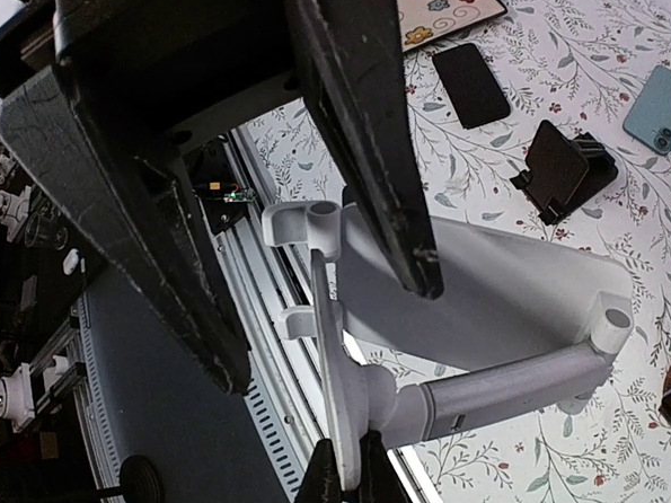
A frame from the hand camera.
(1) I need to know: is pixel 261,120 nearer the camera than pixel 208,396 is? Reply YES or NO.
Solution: NO
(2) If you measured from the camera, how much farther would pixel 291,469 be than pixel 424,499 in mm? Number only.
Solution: 71
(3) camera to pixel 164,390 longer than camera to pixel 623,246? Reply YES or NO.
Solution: YES
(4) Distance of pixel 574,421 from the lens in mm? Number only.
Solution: 313
